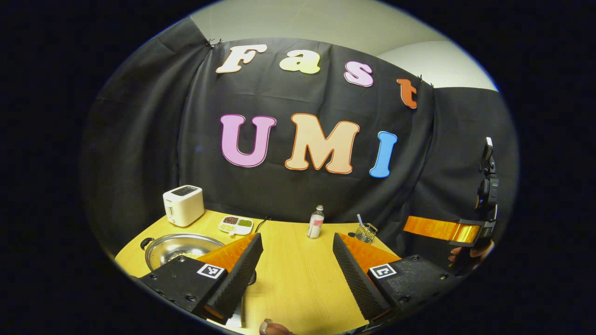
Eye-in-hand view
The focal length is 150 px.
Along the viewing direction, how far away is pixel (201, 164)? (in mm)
712 millimeters
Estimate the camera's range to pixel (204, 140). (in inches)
27.2 inches
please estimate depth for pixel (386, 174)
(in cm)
74.8 centimeters
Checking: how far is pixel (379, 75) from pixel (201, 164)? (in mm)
1271 millimeters
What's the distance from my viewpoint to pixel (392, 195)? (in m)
0.769 meters
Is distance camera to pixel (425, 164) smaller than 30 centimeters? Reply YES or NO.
NO
